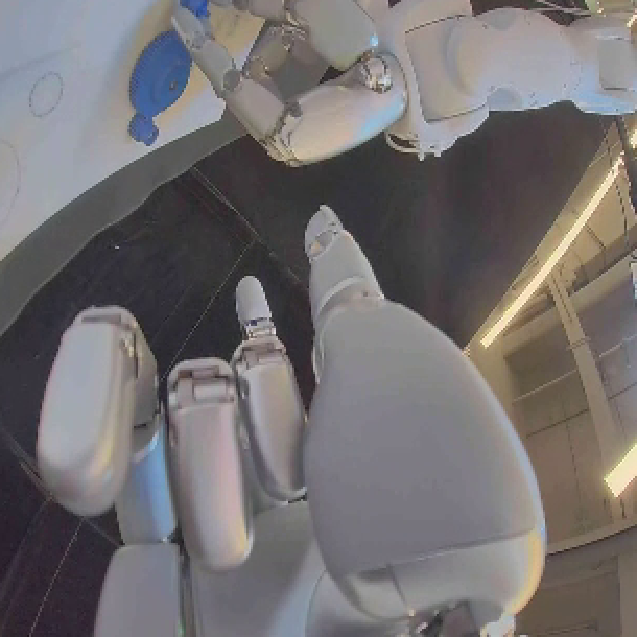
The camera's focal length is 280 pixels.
(1) Quick sanity check: the surface at <337, 166> more than 40 centimetres out from the camera? Reply YES or NO.
Solution: YES.
(2) in the picture how much farther away the surface at <489, 303> is than the surface at <120, 170>
[cm] A rough figure will do. Number only.
Solution: 78
(3) Find the distance between the surface at <462, 234> and the camera. [cm] A rough figure will do. Number only.
Solution: 87
(4) I want to know how far the surface at <435, 266> is from the camera. [cm] A rough figure will do. Number only.
Solution: 93
(5) What's nearer the camera in this picture, the surface at <126, 186> or the surface at <149, 57>?
Solution: surface at <149, 57>
